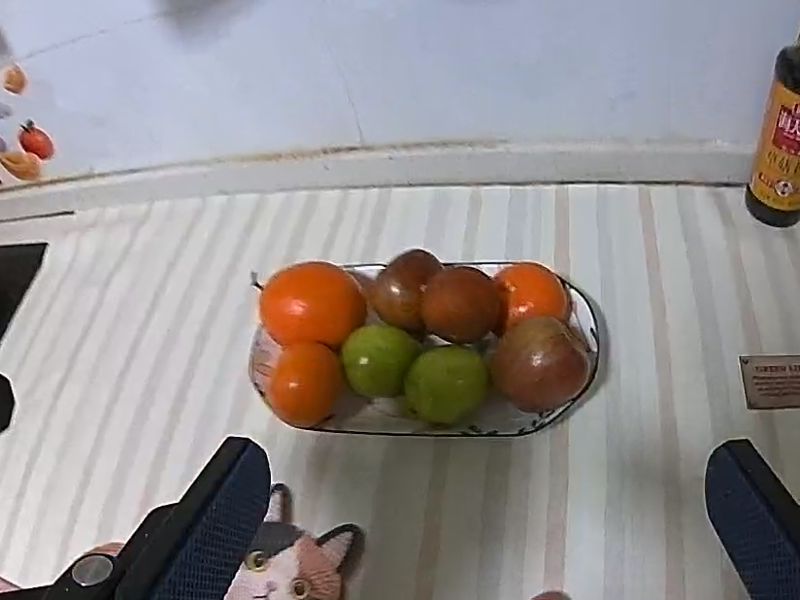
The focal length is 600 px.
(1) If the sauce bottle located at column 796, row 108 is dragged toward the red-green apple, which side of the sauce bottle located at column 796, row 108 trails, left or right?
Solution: right
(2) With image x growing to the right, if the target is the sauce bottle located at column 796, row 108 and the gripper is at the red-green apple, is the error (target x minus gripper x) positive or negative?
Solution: positive
